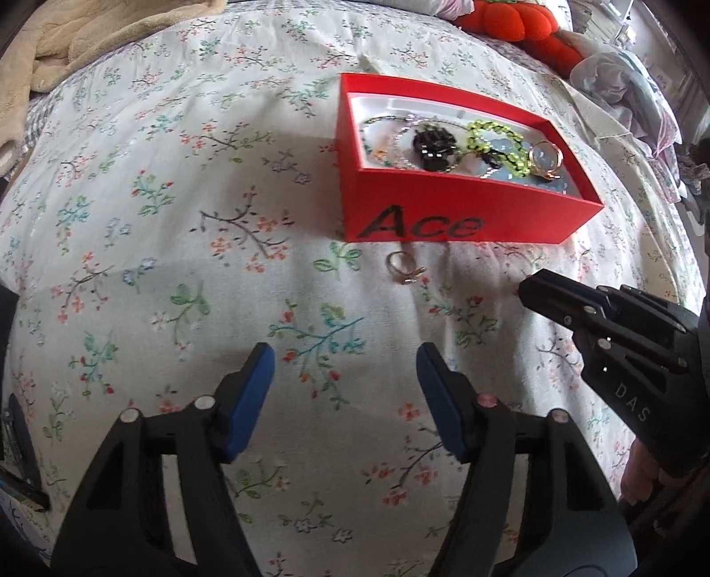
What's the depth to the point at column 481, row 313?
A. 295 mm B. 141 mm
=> B. 141 mm
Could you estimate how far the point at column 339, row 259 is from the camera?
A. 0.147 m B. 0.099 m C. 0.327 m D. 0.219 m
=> A. 0.147 m
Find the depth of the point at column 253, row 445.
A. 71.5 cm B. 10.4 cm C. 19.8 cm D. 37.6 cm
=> B. 10.4 cm
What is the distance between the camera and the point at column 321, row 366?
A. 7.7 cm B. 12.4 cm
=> B. 12.4 cm
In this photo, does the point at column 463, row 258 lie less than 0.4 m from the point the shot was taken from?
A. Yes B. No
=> A. Yes
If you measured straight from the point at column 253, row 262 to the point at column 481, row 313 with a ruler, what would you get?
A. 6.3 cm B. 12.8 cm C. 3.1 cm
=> B. 12.8 cm
